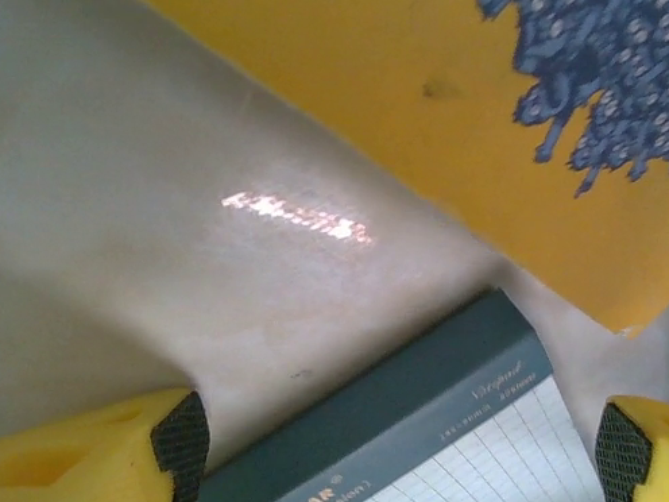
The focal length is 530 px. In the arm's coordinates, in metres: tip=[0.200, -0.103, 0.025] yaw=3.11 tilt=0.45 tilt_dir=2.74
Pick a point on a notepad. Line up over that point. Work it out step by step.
Notepad: pixel (433, 456)
Going straight down, the gripper lands at: (379, 376)
Error right in the picture: about 0.009 m
Error up in the picture: about -0.023 m
Picture right, in the arm's axes = (cos(yaw), sin(yaw)) = (cos(3.11), sin(3.11)) = (-1.000, 0.032)
Picture up, in the arm's axes = (-sin(yaw), cos(yaw)) = (-0.032, -1.000)
Move = error right * picture right + error up * picture up = 0.009 * (-1.000, 0.032) + (-0.023) * (-0.032, -1.000) = (-0.008, 0.023) m
Goal = tip + move = (0.200, -0.103) + (-0.008, 0.023) = (0.192, -0.080) m
Length of the move = sqrt((-0.008)^2 + 0.023^2) = 0.024 m
Lined up already (within 0.02 m)? 0.024 >= 0.02, so no
